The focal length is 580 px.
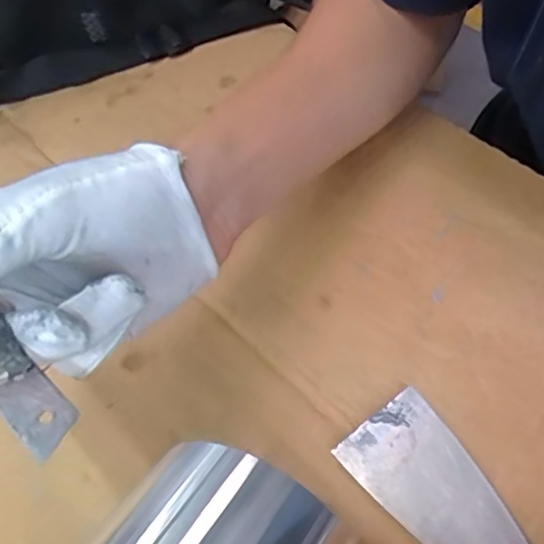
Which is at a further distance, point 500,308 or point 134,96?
point 134,96

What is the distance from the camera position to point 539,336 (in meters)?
0.281

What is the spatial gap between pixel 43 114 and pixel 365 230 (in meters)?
0.260

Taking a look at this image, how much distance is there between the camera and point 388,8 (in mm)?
356

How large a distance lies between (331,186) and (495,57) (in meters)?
0.121

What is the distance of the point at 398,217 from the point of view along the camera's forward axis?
1.131 feet

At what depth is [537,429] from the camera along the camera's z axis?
25.5cm

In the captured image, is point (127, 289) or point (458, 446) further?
point (458, 446)

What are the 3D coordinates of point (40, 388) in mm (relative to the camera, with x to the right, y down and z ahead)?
(-71, 37, 189)

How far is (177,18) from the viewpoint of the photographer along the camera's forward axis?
0.476 m

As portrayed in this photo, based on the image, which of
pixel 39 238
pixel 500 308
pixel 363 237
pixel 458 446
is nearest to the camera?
pixel 39 238

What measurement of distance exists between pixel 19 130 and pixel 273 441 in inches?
12.09

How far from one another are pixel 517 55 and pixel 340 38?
0.102 meters

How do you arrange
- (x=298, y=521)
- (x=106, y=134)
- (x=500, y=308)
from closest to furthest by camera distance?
(x=298, y=521) < (x=500, y=308) < (x=106, y=134)

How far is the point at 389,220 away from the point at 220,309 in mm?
113

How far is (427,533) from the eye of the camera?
232 mm

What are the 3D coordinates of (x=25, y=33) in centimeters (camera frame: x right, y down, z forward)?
(-16.8, -16.4, 44.9)

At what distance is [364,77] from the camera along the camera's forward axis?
336 millimetres

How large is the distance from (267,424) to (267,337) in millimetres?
51

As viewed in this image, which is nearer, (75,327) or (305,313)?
(75,327)

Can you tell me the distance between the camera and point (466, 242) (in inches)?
12.76

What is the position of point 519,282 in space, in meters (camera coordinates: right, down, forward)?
(0.135, 0.006, 0.300)

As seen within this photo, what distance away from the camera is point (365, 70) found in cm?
33.6
